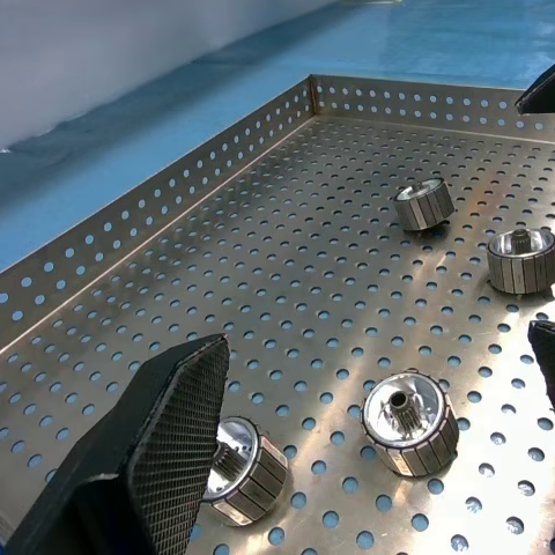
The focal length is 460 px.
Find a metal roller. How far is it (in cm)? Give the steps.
Position in the image: (408, 421)
Edge pixels: (387, 377), (434, 471)
Span in pixels = √((434 - 387)² + (471 - 377)²) = 105 px
Physical span ≈ 4.0 cm
Distance = focal length · physical span / span in pixels = 460 · 4.0 / 105 = 17.5 cm
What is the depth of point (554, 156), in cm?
34.5
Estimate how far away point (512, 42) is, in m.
0.556
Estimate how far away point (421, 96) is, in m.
0.397
